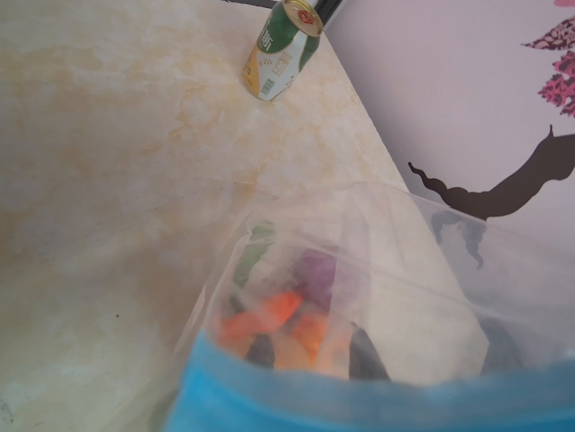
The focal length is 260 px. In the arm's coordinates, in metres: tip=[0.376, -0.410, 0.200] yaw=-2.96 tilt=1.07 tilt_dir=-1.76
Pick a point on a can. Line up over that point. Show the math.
Can: at (287, 45)
Spot straight below the gripper: (188, 352)
Offset right in the image ≈ 0.028 m
Offset up in the image ≈ 0.290 m
Image right, in the arm's axes = (cos(yaw), sin(yaw)) = (cos(-2.96), sin(-2.96)) = (-0.984, -0.181)
Image up, in the arm's axes = (-sin(yaw), cos(yaw)) = (0.181, -0.984)
Move = offset right * image right + offset up * image up = 0.028 * (-0.984, -0.181) + 0.290 * (0.181, -0.984) = (0.025, -0.290) m
Target = tip + move = (0.376, -0.410) + (0.025, -0.290) = (0.401, -0.700) m
Distance to move = sqrt(0.025^2 + (-0.290)^2) = 0.291 m
Lined up to begin with (within 0.02 m)? 0.291 >= 0.02, so no
